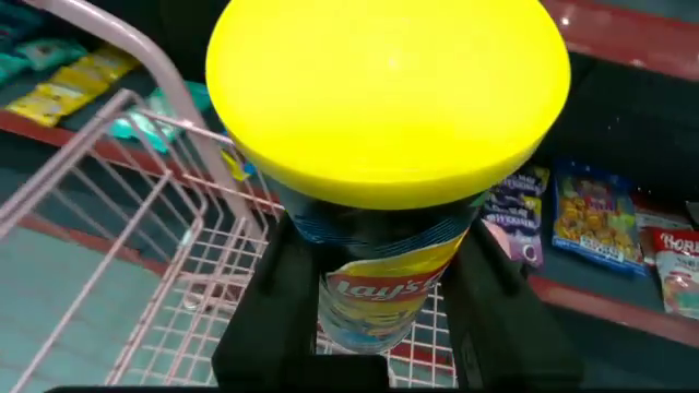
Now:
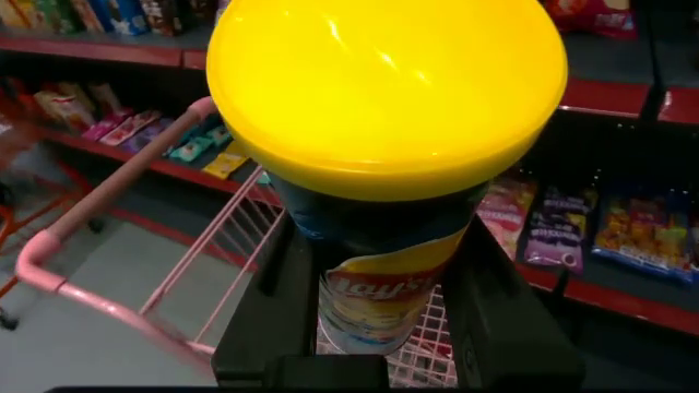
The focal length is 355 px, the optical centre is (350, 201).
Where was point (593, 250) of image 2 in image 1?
[554, 241]
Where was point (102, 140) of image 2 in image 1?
out of view
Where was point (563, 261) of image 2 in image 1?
[524, 255]
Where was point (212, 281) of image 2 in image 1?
[48, 268]
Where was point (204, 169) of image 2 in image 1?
[12, 108]
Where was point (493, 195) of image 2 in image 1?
hidden
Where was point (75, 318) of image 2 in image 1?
out of view
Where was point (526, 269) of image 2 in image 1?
hidden
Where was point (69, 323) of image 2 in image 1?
out of view
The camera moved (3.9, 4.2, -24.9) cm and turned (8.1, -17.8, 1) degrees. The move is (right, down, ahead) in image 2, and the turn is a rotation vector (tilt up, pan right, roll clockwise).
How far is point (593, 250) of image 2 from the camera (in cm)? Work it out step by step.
Match in image 1: (554, 241)
Lens distortion: small
Without the rotation = (554, 241) rotated by (-8.1, 17.8, -1) degrees = (752, 307)
Disparity in x = 752 − 593 = 159 px
Pixels from centre = 752 − 350 = 402 px
Depth = (focal length × move right − pixels from centre × move ahead) / disparity = (355 × 3.9 − 402 × (-24.9)) / 159 = (1384.5 − (-10009.8)) / 159 = 11394.3 / 159 = 71.7 cm
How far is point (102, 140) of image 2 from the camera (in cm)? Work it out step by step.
Match in image 1: out of view, so can't triangulate
Estimated depth ≈ 140.7 cm
